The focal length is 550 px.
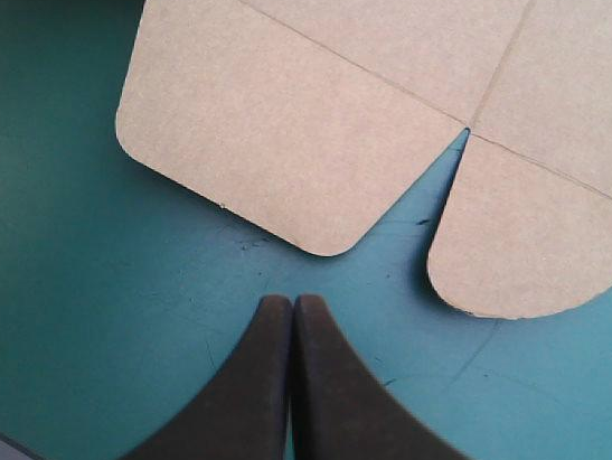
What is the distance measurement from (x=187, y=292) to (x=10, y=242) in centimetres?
9.3

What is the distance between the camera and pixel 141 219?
0.278 meters

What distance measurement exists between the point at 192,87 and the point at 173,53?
0.021 metres

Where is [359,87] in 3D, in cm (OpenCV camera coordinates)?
(2.7, -7.1, 27.3)

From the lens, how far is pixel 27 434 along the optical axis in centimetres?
26.4

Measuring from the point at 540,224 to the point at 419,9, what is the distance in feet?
0.415

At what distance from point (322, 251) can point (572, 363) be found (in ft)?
0.422

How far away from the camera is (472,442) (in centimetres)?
26.7

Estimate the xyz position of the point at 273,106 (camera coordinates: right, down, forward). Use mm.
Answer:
(-16, -61, 268)

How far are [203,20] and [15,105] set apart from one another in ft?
0.359

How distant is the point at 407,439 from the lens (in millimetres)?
72

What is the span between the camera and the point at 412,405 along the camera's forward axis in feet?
0.883

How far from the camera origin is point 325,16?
0.279m

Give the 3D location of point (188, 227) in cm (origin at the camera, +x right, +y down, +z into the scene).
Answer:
(-5.9, -0.1, 27.8)

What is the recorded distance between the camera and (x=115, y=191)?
0.916 ft

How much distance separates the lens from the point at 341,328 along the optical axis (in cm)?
27.3

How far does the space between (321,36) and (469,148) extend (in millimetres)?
94

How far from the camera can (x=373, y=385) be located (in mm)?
86
